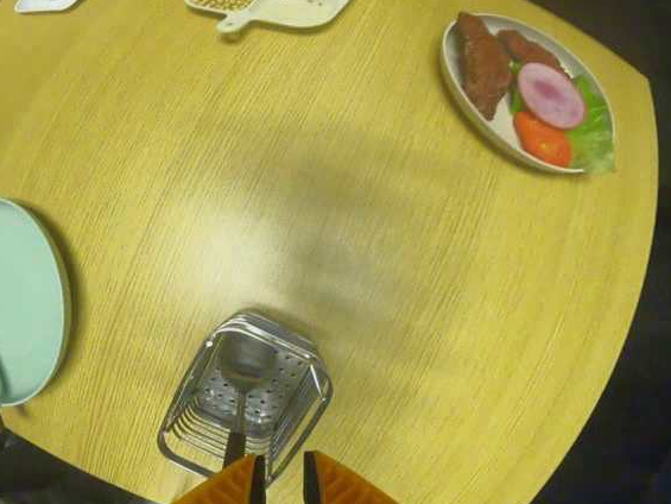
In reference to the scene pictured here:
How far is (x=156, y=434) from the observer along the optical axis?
0.889 feet

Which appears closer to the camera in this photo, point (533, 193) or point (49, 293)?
point (49, 293)

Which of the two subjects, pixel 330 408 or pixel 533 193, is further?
pixel 533 193

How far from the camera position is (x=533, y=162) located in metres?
0.304

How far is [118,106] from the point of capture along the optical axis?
0.294m

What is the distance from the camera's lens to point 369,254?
1.000 ft

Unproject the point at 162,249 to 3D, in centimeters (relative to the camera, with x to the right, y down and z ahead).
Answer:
(-13.6, -0.6, 28.8)

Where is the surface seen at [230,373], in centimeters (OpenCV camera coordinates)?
(-7.6, 10.1, 26.4)

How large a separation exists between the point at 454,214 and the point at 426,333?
114mm

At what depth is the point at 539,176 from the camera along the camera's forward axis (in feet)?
1.070

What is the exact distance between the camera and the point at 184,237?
291mm

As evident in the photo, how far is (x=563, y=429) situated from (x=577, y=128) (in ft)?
1.108

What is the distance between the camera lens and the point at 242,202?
298 millimetres

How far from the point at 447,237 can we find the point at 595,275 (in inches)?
6.69

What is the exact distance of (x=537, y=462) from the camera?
30.7 cm

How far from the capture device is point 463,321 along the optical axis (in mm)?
308

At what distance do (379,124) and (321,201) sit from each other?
94mm

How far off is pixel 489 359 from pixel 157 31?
0.476 m

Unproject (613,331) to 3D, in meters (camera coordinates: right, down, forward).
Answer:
(0.293, 0.078, 0.322)

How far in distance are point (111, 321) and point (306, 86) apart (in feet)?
0.927
